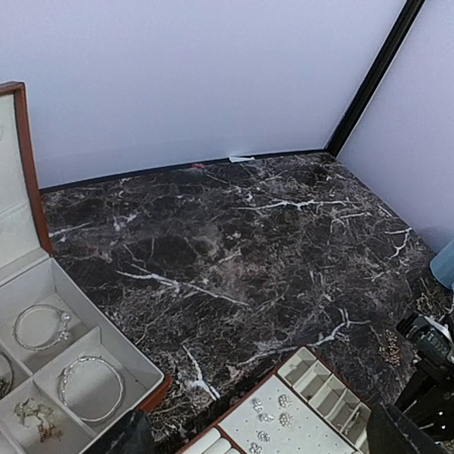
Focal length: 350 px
Lining my fingers up with the cream tray near [296, 432] takes a sideways move of 4.0 centimetres to the right.
The forward distance from the fingertips along the gripper's pointing direction to the cream tray near [296, 432] is 14.7 centimetres.
Counting only the direction the gripper points, the jewelry near [63, 334] is ahead of the jaw tips by 18.1 centimetres.
In the left-right direction, the jewelry near [63, 334] is displaced from the claw by 19.7 centimetres to the left.
According to the wrist camera, the cream tray near [296, 432] sits relative to the claw's center line at 21.3 centimetres down.
